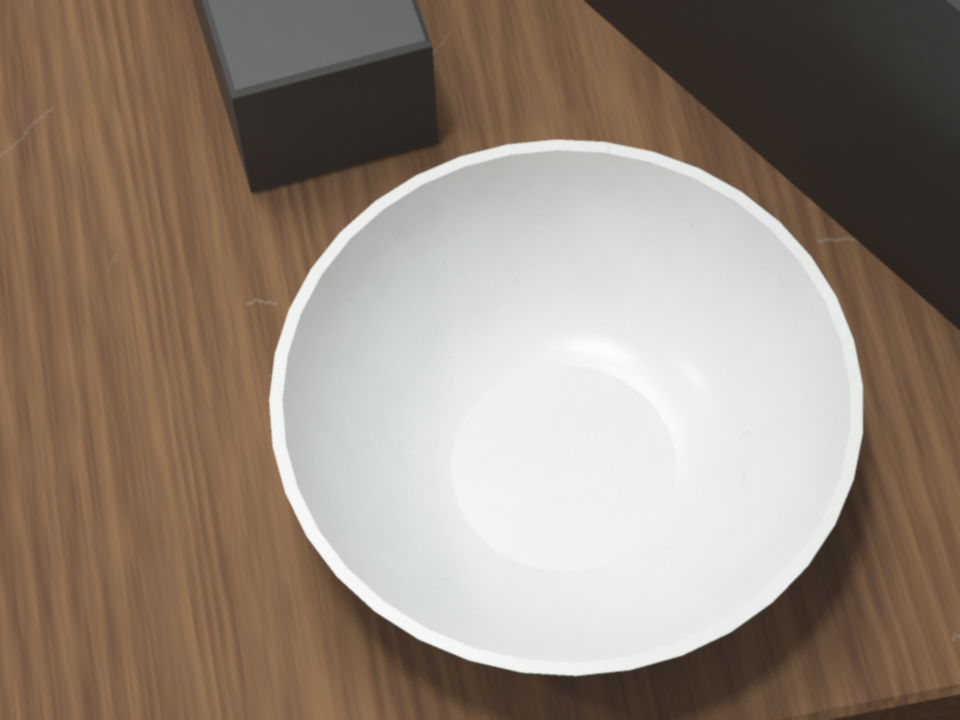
Q: Tell me the distance between the camera and the bowl.
A. 253.3 inches
B. 117.0 inches
C. 54.1 inches
D. 25.0 inches
A: D
Q: Can you estimate how wide the bowl actually is?
A. 8.4 inches
B. 5.6 inches
C. 3.7 inches
A: B
